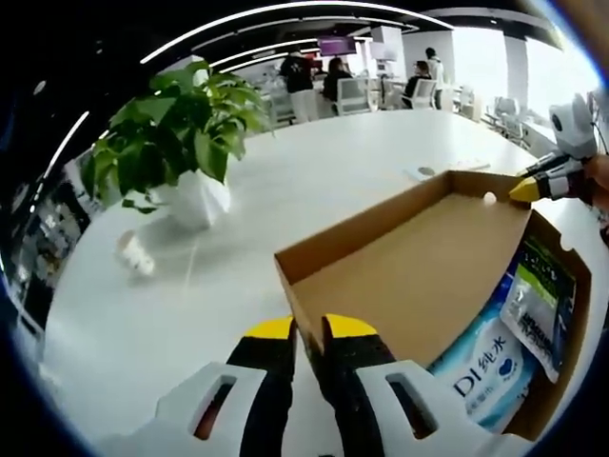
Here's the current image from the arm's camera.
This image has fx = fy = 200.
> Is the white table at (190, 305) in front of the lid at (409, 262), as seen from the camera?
No.
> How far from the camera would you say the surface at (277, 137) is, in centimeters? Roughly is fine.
70 centimeters.
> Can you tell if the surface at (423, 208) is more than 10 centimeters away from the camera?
Yes.
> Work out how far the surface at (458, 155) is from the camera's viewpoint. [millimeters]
419 millimeters.
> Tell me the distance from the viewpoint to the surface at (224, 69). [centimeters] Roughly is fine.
426 centimeters.
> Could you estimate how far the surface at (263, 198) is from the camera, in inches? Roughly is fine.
16 inches.
